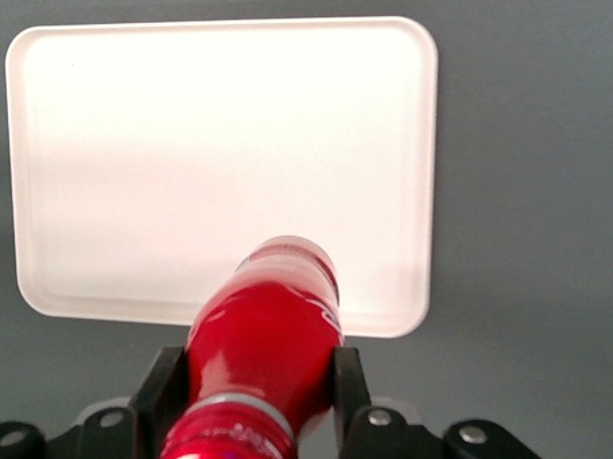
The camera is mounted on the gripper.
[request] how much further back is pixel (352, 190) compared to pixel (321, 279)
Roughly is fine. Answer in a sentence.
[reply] Subtracting the depth of pixel (321, 279) from that of pixel (352, 190) gives 22 cm.
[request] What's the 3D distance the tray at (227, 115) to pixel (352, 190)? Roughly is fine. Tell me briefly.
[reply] Straight-line distance, the tray at (227, 115) to pixel (352, 190): 13 cm.
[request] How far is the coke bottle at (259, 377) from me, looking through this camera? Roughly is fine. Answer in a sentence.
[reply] The camera is separated from the coke bottle at (259, 377) by 13 cm.
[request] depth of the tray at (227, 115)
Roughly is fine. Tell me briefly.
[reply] The scene depth at the tray at (227, 115) is 44 cm.
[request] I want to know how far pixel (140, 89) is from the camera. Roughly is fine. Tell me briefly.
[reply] Pixel (140, 89) is at a depth of 44 cm.
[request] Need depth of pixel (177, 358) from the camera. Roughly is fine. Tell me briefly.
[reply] The distance from the camera to pixel (177, 358) is 14 cm.
